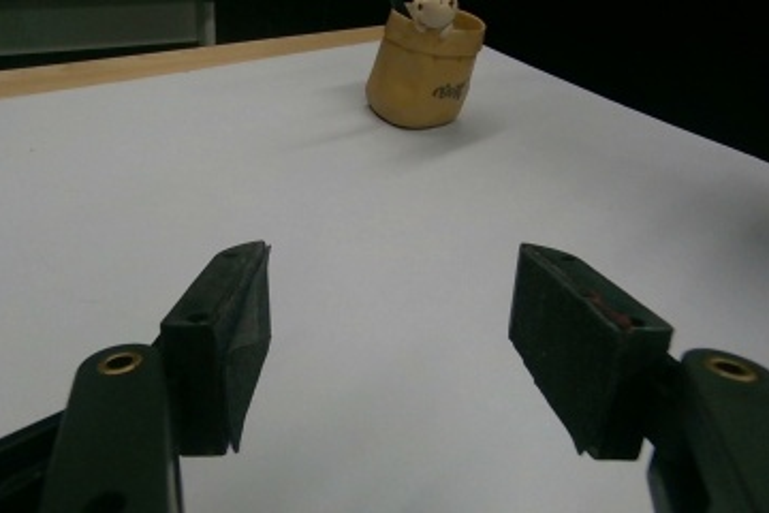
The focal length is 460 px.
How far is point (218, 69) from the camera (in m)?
0.416
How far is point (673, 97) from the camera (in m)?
0.543
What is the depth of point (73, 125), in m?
0.307
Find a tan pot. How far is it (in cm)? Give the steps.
Pixel: (417, 88)
Edges: (403, 127), (436, 30)
Size in pixels = sqrt((436 - 403)^2 + (127 - 30)^2) = 102 px
True size: about 7.4 cm
Depth = focal length * true size / size in pixels = 460 * 7.4 / 102 = 33.4 cm
